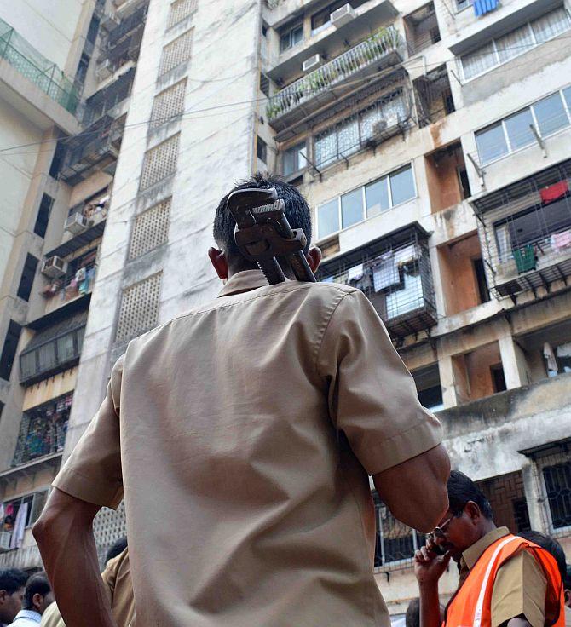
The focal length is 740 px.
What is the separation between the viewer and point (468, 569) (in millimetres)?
2963

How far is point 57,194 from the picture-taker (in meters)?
29.7

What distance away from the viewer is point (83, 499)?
1.57 metres

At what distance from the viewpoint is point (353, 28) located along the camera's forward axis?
2308 cm

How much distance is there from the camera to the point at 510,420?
13.0m

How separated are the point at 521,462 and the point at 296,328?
1217 centimetres

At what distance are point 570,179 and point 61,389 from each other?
54.2ft

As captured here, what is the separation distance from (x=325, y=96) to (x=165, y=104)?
646cm

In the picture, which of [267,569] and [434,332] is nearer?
[267,569]

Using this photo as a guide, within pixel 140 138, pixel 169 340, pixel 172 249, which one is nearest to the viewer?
pixel 169 340

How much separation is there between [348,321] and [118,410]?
584 mm

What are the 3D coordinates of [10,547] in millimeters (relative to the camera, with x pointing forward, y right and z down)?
(20750, -7741, 6589)

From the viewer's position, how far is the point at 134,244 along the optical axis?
72.9ft

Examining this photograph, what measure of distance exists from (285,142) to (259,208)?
21684 mm

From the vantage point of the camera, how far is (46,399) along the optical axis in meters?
24.0

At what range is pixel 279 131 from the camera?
22500mm

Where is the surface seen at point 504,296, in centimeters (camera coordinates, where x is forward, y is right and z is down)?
(1473, 437, -33)

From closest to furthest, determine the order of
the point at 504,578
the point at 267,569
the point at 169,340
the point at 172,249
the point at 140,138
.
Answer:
the point at 267,569 < the point at 169,340 < the point at 504,578 < the point at 172,249 < the point at 140,138

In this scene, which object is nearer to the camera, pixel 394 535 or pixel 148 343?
pixel 148 343

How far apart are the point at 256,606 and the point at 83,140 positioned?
31.5m

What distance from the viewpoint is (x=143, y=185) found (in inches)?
923

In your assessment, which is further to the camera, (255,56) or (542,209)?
(255,56)

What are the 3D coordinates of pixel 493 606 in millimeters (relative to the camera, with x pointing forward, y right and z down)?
(2553, 722, 1014)
